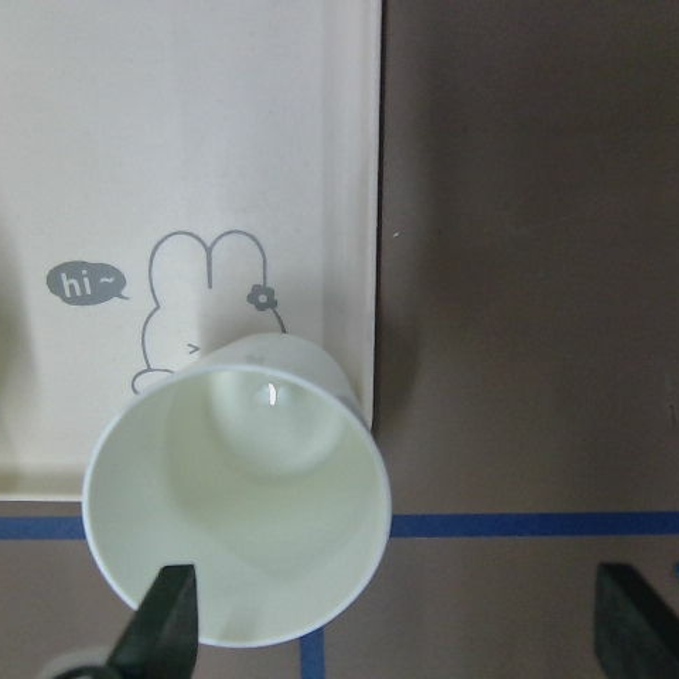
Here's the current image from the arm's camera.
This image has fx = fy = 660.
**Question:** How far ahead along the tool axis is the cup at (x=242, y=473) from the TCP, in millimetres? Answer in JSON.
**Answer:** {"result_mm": 88}

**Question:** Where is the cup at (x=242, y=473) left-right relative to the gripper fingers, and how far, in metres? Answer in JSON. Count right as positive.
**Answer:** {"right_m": -0.054}

